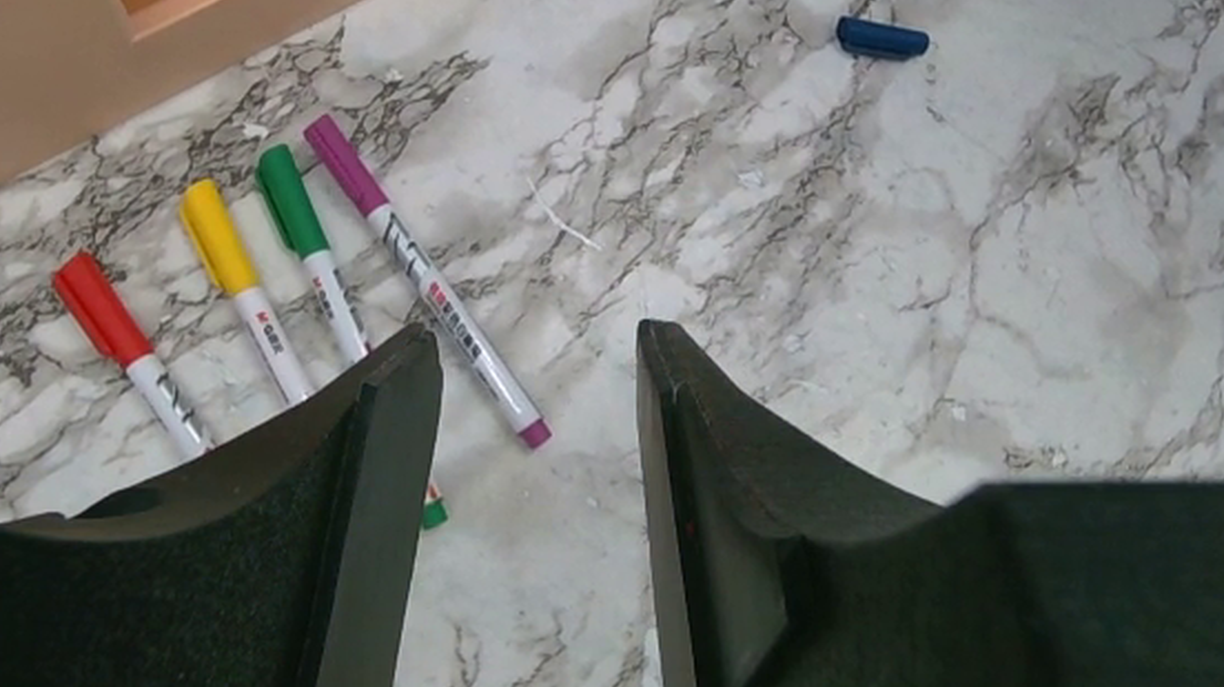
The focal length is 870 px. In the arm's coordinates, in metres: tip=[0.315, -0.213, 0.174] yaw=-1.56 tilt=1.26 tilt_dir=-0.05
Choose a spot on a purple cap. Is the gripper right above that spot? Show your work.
Purple cap: pixel (327, 138)
Where the gripper would land: (458, 458)
Gap right in the picture: about -0.053 m
Gap up in the picture: about 0.107 m
Picture right, in the arm's axes = (cos(yaw), sin(yaw)) = (cos(-1.56), sin(-1.56)) = (0.011, -1.000)
Picture up, in the arm's axes = (-sin(yaw), cos(yaw)) = (1.000, 0.011)
Move = gap right * picture right + gap up * picture up = -0.053 * (0.011, -1.000) + 0.107 * (1.000, 0.011) = (0.106, 0.054) m
Target = tip + move = (0.315, -0.213) + (0.106, 0.054) = (0.421, -0.159) m
Length of the move = sqrt(0.106^2 + 0.054^2) = 0.119 m
Lined up (within 0.02 m)? 0.119 >= 0.02, so no
